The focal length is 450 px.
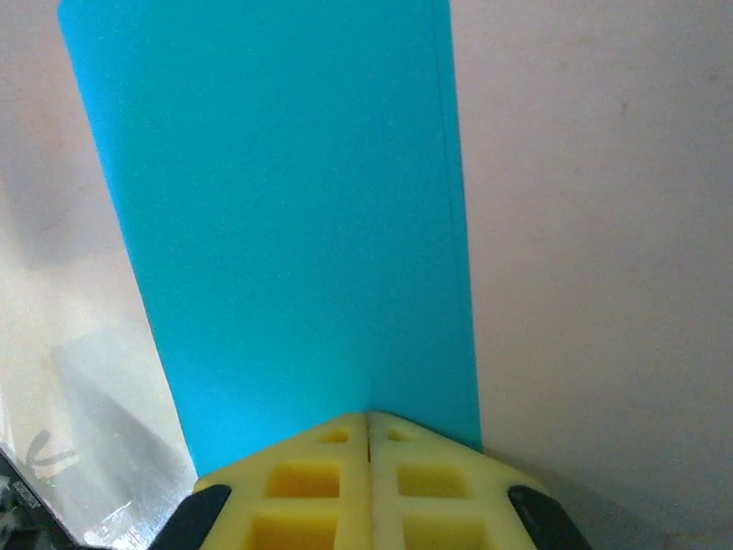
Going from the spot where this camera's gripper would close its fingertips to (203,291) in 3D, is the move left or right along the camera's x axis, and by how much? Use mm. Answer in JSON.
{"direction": "left", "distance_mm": 44}

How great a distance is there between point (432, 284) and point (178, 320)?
0.288 feet

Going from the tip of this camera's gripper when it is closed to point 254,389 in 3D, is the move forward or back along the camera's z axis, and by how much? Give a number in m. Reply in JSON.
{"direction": "forward", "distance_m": 0.023}

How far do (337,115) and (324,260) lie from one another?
2.7 centimetres

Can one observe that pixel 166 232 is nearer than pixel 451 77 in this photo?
No

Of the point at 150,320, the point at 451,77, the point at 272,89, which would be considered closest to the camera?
the point at 451,77

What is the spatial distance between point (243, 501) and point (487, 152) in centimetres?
5.8

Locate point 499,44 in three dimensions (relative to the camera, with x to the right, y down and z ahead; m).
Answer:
(0.017, -0.030, 0.057)

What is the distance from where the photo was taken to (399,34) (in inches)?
2.54

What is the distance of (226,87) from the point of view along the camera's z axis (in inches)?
3.53

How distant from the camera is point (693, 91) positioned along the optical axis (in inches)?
1.86

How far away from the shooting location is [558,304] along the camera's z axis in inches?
2.47

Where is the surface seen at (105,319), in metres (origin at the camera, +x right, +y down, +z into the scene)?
(-0.096, 0.016, 0.165)

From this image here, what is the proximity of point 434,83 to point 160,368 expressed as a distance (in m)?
0.13

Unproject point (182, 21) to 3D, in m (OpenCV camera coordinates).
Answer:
(-0.037, -0.052, 0.091)

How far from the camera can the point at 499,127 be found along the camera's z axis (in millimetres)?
60

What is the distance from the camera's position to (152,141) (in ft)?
0.36

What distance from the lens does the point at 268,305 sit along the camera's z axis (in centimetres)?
10.2

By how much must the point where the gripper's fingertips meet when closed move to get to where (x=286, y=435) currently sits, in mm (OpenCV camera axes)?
(-21, 7, 21)

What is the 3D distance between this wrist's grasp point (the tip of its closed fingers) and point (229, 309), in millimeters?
47

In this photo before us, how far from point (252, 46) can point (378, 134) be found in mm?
32

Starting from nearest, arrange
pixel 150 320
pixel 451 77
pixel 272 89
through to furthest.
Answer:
pixel 451 77 < pixel 272 89 < pixel 150 320

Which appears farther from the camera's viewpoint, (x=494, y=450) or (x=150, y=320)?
(x=150, y=320)

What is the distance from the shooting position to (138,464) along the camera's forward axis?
0.633 feet

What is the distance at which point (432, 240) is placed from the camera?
7.1 centimetres

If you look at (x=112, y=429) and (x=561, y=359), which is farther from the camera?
(x=112, y=429)
